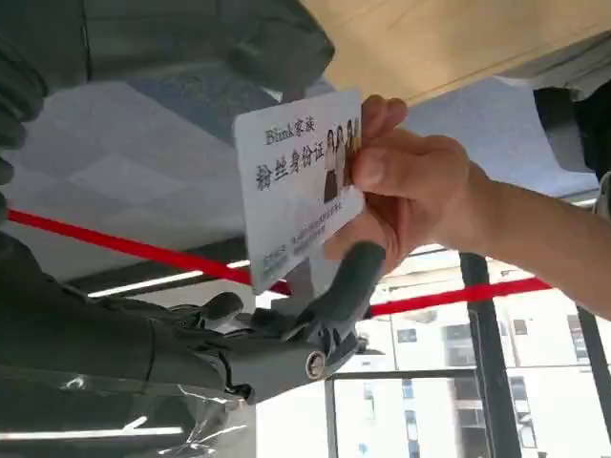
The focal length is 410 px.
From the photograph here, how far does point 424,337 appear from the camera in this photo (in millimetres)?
3642

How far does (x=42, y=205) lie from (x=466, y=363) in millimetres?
3408

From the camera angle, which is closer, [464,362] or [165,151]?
[165,151]

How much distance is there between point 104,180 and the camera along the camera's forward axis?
239.4 centimetres

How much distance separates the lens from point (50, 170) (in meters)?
2.241

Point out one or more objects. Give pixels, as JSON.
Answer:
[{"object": "ID card", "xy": [294, 185]}]

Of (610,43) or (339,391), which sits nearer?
(610,43)

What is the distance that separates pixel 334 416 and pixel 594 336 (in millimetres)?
2200

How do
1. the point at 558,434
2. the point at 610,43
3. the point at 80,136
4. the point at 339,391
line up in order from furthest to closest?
1. the point at 339,391
2. the point at 558,434
3. the point at 80,136
4. the point at 610,43

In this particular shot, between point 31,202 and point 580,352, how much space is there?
3898mm

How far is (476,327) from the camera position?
10.665 ft

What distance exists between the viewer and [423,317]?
12.138 feet

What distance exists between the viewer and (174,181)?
2463 mm

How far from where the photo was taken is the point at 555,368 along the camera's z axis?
118.36 inches

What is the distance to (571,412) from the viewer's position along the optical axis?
288.9 cm

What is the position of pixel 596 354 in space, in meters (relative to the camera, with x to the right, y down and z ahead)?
(1.982, 0.859, 2.878)

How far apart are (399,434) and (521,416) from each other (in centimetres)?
100.7

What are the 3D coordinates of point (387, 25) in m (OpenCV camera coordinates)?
(0.081, -0.203, 0.415)
